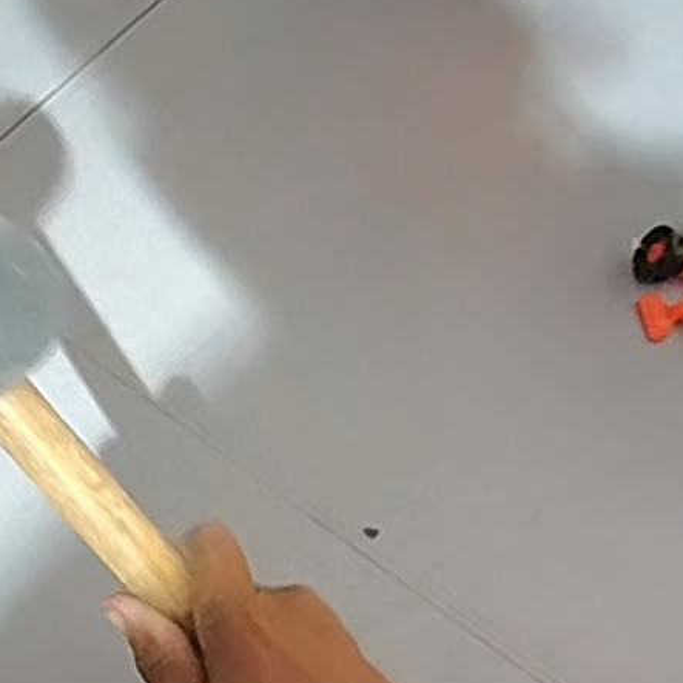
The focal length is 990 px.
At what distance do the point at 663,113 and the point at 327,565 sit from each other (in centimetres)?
45.1

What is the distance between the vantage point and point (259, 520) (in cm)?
54.6

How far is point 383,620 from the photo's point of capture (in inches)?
20.90

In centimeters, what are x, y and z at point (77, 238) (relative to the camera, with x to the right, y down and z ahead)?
(-16.7, -6.4, 62.7)

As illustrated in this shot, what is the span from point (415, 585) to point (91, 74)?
414 millimetres

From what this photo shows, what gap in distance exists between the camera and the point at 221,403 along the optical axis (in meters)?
0.585

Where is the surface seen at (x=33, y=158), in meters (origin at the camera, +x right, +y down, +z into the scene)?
(-0.201, -0.118, 0.647)

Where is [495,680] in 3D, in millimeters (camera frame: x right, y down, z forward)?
(82, 181, 521)

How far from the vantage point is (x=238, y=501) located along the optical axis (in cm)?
54.8

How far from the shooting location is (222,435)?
0.570m

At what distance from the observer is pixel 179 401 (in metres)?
0.576

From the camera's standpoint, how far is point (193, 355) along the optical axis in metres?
0.597

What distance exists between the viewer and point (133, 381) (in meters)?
0.579

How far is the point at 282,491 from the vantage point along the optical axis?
561 millimetres
